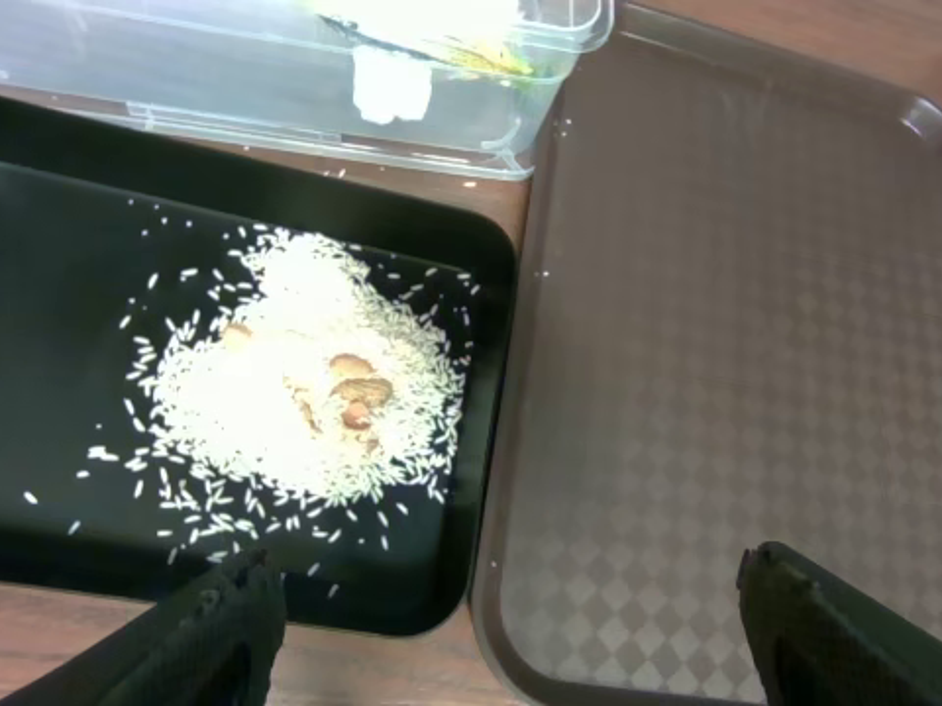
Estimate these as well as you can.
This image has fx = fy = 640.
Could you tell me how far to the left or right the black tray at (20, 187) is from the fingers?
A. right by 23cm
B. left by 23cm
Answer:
B
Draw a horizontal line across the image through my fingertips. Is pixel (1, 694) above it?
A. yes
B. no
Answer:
B
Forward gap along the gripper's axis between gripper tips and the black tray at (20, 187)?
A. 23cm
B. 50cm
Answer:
A
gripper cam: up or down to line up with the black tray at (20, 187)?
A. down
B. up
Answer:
B
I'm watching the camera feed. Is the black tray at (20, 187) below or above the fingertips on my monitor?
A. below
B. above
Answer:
B
